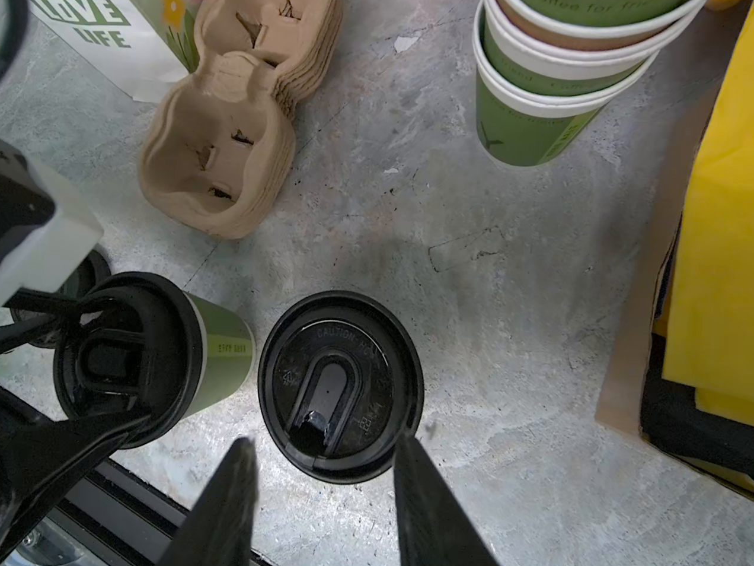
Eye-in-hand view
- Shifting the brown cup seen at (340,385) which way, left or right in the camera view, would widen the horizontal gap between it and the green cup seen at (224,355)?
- Right
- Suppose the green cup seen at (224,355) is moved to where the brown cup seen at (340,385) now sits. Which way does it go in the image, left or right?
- Right
